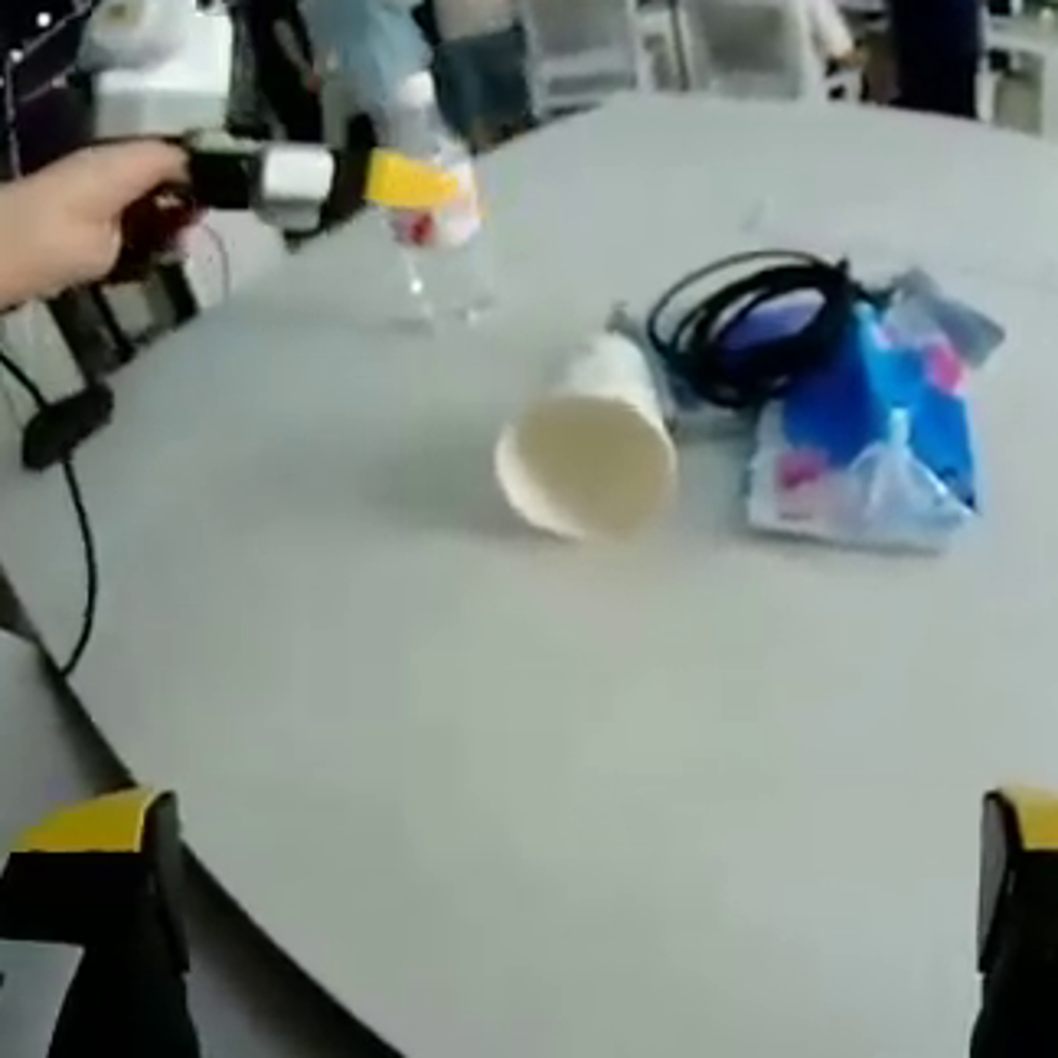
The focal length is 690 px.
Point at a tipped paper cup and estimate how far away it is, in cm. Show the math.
Location: (592, 435)
Edges: (539, 393), (662, 511)
Size in the image = √((662 − 539)² + (511 − 393)²) = 170 px
Real size ≈ 7.1 cm
Distance = focal length × real size ÷ size in the image = 690 × 7.1 ÷ 170 = 28.8 cm
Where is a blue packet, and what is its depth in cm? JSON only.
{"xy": [857, 452], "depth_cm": 25.8}
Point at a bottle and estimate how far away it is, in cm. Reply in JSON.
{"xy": [435, 226], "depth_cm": 41.1}
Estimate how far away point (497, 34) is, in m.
2.310
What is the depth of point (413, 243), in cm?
42.2
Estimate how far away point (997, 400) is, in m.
0.323
